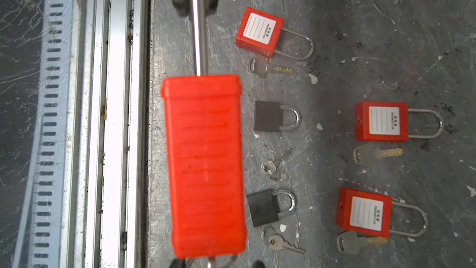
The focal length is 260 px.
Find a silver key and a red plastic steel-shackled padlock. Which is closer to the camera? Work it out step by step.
Silver key: pixel (276, 240), depth ~ 28.4 cm
Red plastic steel-shackled padlock: pixel (201, 99), depth ~ 6.7 cm
Comparison: 6.7 < 28.4
Closer: red plastic steel-shackled padlock
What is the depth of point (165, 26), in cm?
32.2
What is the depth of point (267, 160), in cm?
29.5
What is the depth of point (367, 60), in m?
0.301
